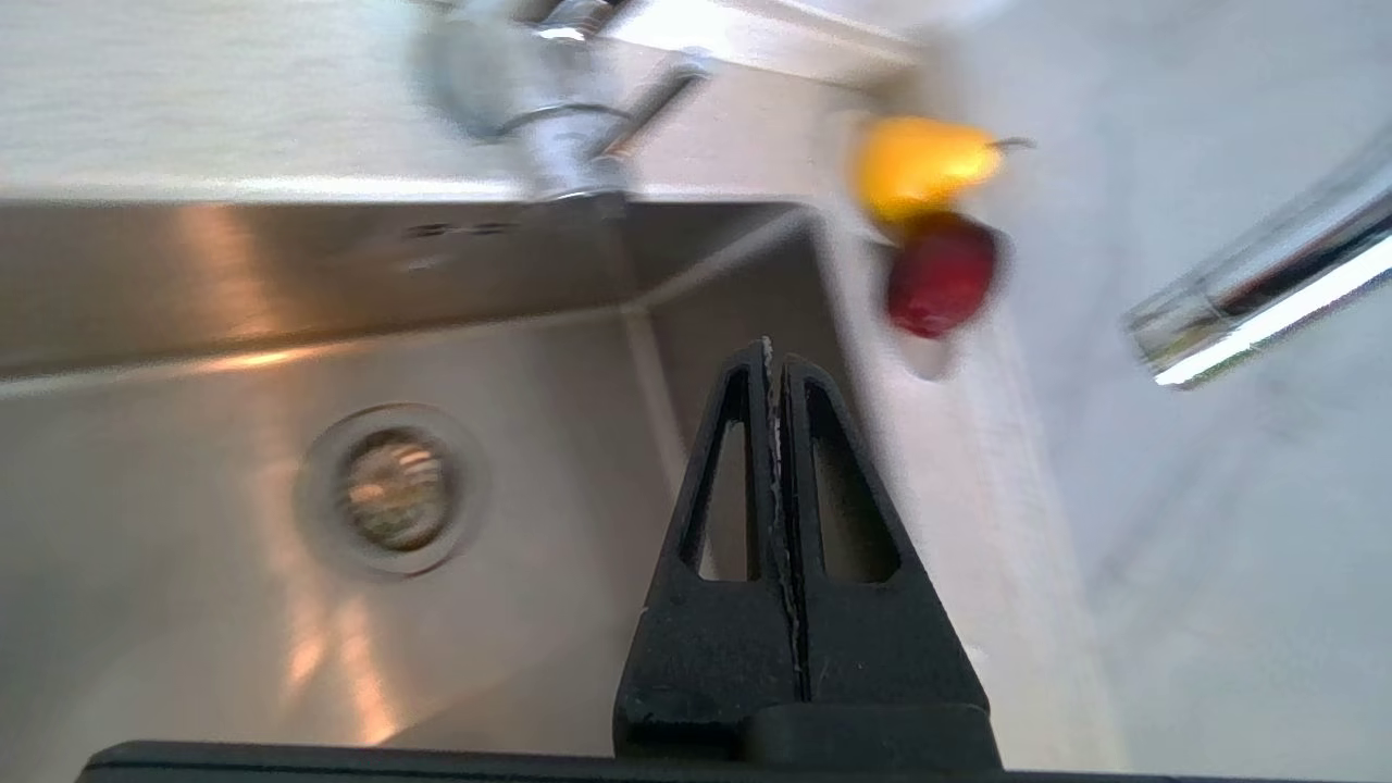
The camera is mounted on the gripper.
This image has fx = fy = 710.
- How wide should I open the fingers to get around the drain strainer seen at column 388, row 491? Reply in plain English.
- The drain strainer seen at column 388, row 491 has a width of 11.6 centimetres.
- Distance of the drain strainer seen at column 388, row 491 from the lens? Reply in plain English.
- Relative to the camera, the drain strainer seen at column 388, row 491 sits at a depth of 49.0 centimetres.
